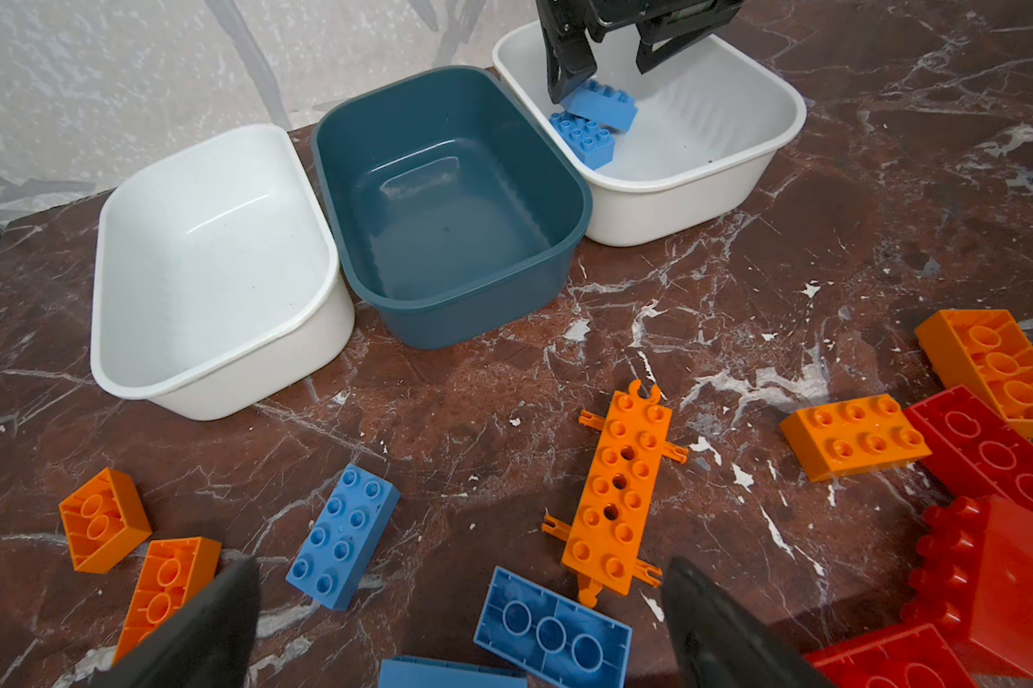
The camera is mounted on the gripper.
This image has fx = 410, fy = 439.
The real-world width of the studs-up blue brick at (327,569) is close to 0.035 m.
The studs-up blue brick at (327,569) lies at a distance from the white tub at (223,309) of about 0.234 m.
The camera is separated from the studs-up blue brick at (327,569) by 0.212 m.
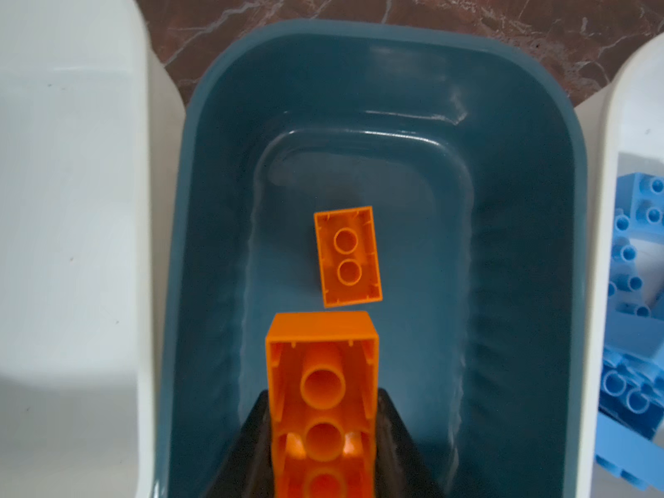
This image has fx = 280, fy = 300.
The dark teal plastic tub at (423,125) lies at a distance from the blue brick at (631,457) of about 0.199 m.
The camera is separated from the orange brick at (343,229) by 0.153 m.
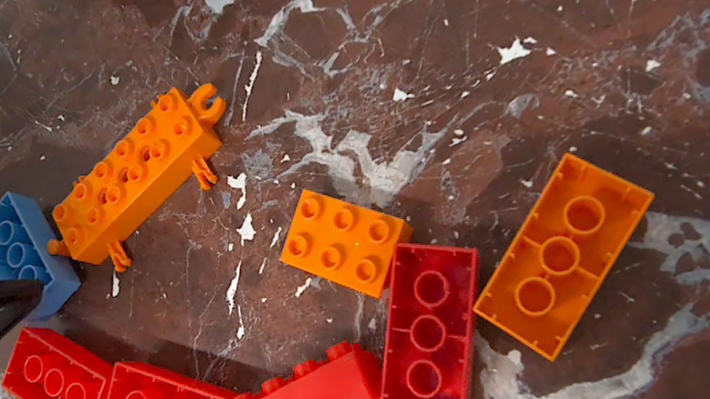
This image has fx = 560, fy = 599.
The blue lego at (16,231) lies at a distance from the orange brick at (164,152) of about 0.102 m.
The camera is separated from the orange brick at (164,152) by 0.277 m.
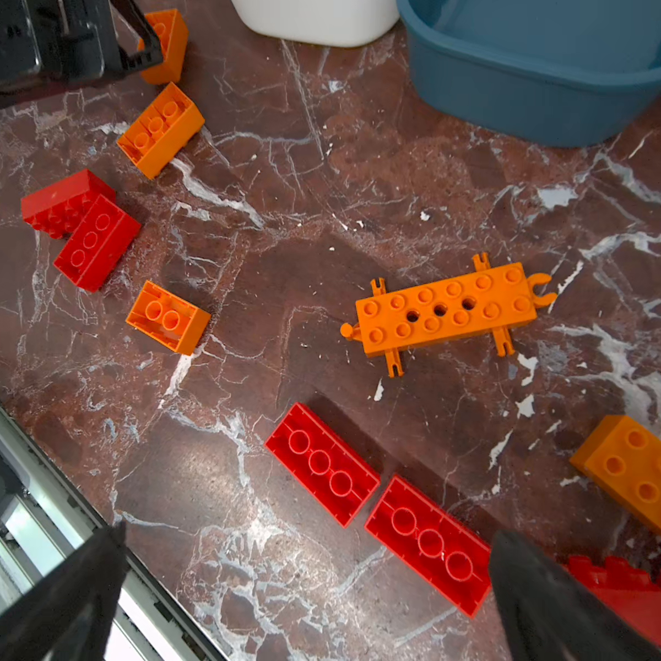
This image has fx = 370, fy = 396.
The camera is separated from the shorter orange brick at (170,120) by 0.295 m.
